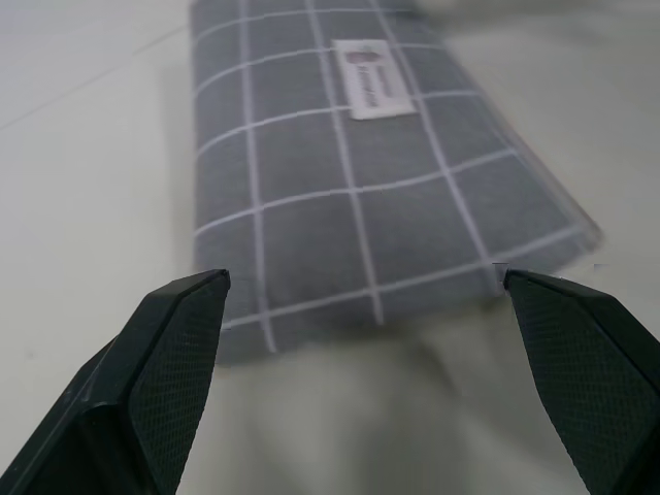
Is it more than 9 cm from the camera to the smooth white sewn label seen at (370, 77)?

Yes.

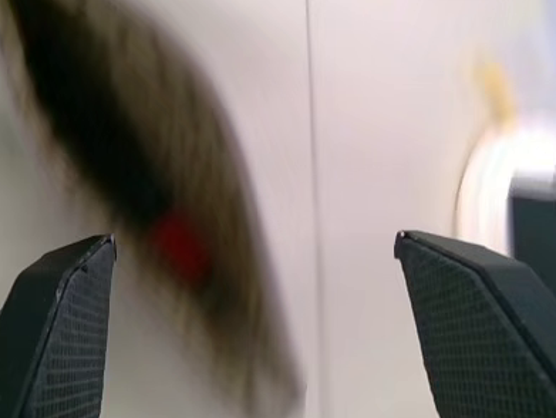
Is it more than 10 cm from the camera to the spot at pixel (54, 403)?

No.

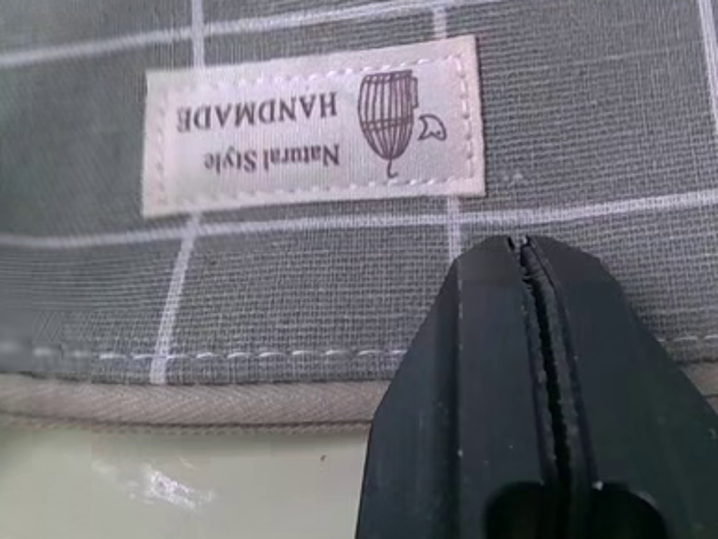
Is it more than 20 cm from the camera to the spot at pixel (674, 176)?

No.

